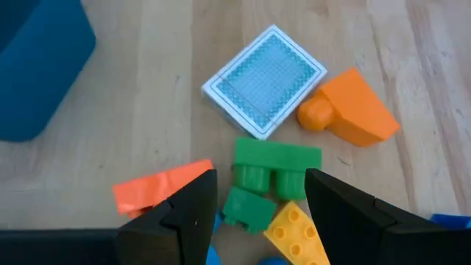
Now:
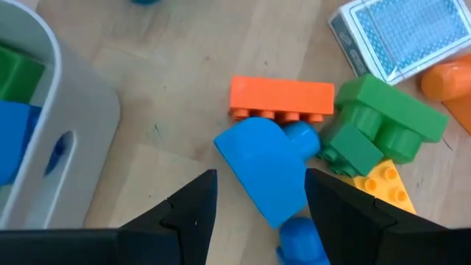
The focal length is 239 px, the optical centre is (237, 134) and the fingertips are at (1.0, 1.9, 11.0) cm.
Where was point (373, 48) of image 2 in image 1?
[241, 109]
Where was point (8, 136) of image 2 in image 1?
out of view
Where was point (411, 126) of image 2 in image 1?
[293, 168]
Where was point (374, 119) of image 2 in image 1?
[260, 173]
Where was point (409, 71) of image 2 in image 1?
[279, 118]
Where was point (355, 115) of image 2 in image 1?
[242, 178]
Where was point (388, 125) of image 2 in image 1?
[277, 171]
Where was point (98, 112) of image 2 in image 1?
out of view
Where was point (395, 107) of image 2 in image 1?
[274, 157]
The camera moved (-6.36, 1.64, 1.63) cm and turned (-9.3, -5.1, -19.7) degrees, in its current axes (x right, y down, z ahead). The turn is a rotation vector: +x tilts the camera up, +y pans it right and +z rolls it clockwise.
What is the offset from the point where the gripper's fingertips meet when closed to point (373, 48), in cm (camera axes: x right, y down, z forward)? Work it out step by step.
Match in image 1: (241, 109)
Lens distortion: small
Without the rotation = (241, 109) rotated by (9.3, 5.1, 19.7) degrees = (278, 76)
Shift in x = 278 - 373 = -95 px
Pixels from centre = 278 - 237 = 41 px
Depth = (focal length * move right - pixels from centre * move ahead) / shift = (239 * (-6.36) - 41 * 1.63) / (-95) = (-1520.04 - 66.83) / (-95) = -1586.87 / (-95) = 16.7 cm
Right of the camera = (x - centre x) * depth / focal length = (373 - 237) * 16.7 / 239 = 9.5 cm
Down from the camera = (y - centre y) * depth / focal length = (48 - 134) * 16.7 / 239 = -6.0 cm
From the fingertips = (right, down, depth) - fingertips = (9.5, -6.0, 16.7) - (1.0, 1.9, 11.0) = (8.5, -7.9, 5.7) cm
Between the fingers? no
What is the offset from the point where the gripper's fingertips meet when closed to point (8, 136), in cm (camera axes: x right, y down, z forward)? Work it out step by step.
Match in image 1: out of view, so can't triangulate
Depth by eye: about 12.5 cm
Right of the camera = (x - centre x) * depth / focal length = (8 - 237) * 12.5 / 239 = -12.0 cm
Down from the camera = (y - centre y) * depth / focal length = (136 - 134) * 12.5 / 239 = 0.1 cm
From the fingertips = (right, down, depth) - fingertips = (-12.0, 0.1, 12.5) - (1.0, 1.9, 11.0) = (-13.0, -1.8, 1.5) cm
Between the fingers? no
